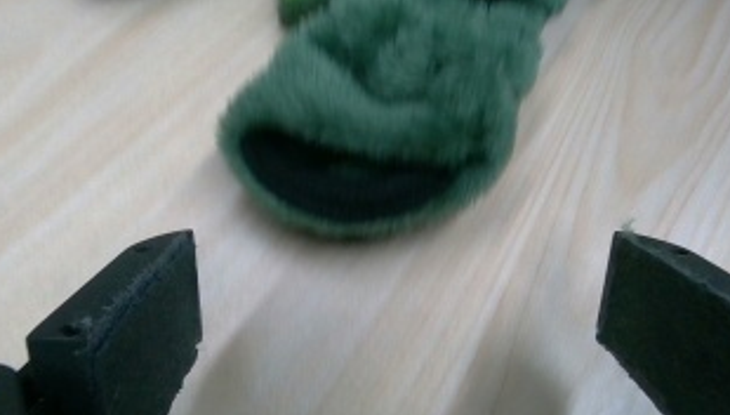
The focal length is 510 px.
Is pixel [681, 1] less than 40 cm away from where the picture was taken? yes
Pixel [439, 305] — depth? approximately 11.9 cm
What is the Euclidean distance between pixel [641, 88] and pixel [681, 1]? approximately 5.0 cm
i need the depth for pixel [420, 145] approximately 11.6 cm
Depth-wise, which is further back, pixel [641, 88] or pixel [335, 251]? pixel [641, 88]
